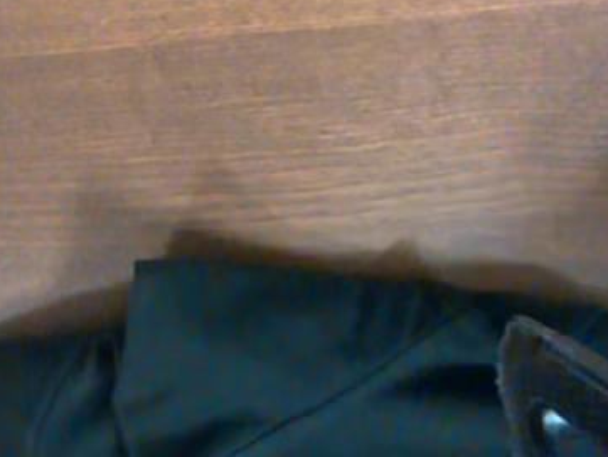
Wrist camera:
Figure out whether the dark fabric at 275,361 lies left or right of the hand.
right
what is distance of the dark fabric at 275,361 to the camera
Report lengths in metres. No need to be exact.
0.25
